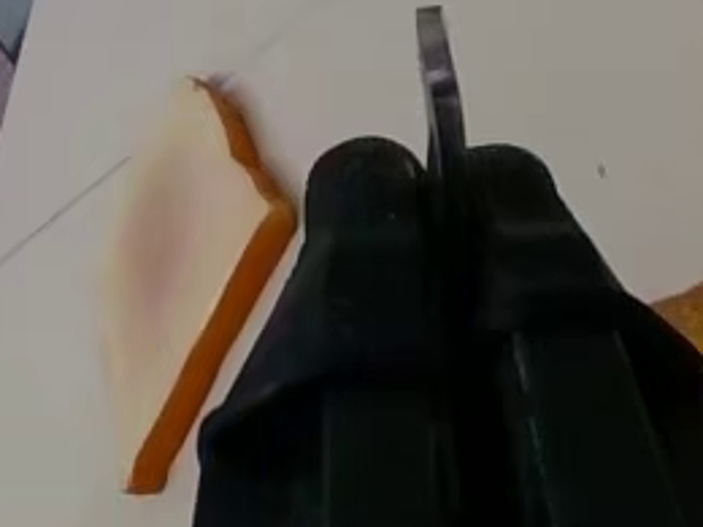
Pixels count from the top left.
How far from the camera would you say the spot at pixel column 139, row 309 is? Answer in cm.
36.3
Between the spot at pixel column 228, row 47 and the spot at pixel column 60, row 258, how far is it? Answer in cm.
16.7
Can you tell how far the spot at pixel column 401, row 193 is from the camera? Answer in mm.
86
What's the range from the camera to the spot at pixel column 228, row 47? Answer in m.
0.403
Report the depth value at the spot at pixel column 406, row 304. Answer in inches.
2.8
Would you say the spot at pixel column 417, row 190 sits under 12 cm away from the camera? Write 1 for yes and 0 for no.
1
